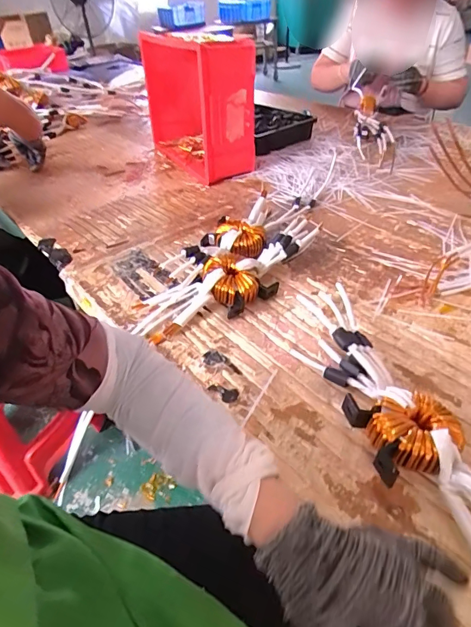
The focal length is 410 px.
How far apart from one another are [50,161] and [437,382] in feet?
3.99

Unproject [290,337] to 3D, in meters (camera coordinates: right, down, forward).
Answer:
(0.079, 0.034, 0.599)

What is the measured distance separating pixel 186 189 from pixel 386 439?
2.607 ft

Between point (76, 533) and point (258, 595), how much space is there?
233mm

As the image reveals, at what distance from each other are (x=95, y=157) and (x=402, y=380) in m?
1.11

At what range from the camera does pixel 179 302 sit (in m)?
0.66

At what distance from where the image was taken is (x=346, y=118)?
1.40 m

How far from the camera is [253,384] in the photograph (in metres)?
0.54

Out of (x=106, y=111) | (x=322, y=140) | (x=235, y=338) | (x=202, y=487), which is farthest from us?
(x=106, y=111)

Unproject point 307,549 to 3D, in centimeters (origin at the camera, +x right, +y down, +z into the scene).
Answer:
(4.8, 15.5, 27.2)

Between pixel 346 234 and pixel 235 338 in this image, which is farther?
pixel 346 234

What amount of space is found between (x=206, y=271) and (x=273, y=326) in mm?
139

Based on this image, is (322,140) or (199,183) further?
(322,140)

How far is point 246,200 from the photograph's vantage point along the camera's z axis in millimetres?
946

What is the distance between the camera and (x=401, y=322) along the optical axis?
1.989ft

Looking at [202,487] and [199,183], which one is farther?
[199,183]

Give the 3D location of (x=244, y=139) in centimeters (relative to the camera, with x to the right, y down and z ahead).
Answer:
(2.2, -42.4, 100.2)

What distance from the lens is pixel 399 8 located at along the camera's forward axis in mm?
1324

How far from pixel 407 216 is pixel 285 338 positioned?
0.44 m

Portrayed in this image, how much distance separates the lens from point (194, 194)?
39.07 inches

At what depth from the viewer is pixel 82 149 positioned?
4.329 feet

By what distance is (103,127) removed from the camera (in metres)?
1.52

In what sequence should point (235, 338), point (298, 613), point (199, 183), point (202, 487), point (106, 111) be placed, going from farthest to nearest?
point (106, 111) > point (199, 183) > point (235, 338) > point (202, 487) > point (298, 613)
